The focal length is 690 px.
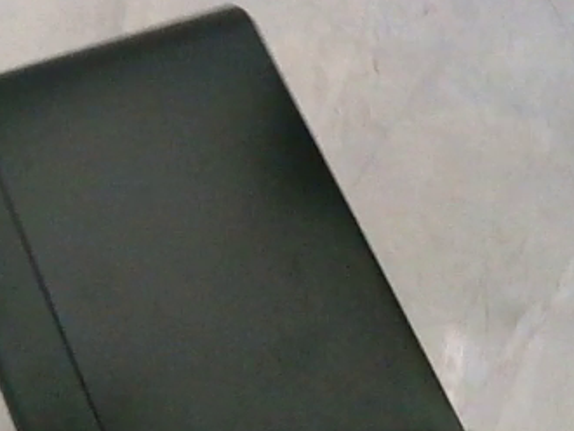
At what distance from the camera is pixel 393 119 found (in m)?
0.381

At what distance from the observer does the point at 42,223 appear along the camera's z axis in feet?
0.447

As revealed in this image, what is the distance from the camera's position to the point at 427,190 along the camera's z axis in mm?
372

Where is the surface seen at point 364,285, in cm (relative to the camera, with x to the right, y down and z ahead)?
(1.6, 1.6, 15.3)

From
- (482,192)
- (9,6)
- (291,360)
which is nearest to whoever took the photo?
(291,360)

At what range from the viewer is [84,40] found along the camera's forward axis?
0.345 metres

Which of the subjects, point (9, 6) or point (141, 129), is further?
point (9, 6)

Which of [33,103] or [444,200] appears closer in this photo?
[33,103]

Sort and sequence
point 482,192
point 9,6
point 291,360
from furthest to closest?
point 482,192 > point 9,6 > point 291,360

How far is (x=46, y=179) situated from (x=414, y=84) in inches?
11.25

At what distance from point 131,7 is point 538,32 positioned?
23.4cm

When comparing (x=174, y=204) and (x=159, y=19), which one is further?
(x=159, y=19)

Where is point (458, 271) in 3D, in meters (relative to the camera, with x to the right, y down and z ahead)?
(0.085, 0.029, 0.362)

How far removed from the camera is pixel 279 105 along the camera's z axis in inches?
6.40

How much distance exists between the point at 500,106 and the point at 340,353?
29.0cm

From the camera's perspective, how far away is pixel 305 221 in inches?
6.07

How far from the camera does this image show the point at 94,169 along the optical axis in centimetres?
14.4

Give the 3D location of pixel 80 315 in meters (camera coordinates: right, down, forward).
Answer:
(-0.041, 0.020, 0.133)

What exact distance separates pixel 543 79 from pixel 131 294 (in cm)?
34.2

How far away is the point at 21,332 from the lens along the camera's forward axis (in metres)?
0.127

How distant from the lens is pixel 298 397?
5.53 inches

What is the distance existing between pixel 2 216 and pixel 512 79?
34.0 centimetres
